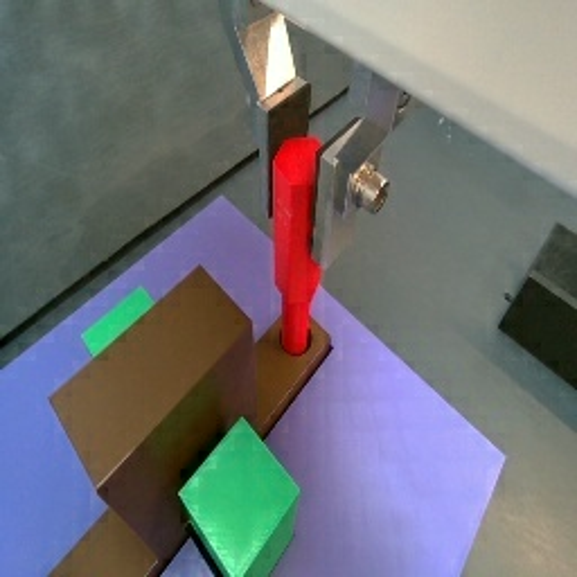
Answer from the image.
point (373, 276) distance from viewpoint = 31.8 cm
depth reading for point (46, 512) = 16.5 cm
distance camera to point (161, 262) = 24.6 cm
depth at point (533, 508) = 22.3 cm
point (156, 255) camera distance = 24.8 cm
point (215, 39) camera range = 36.7 cm
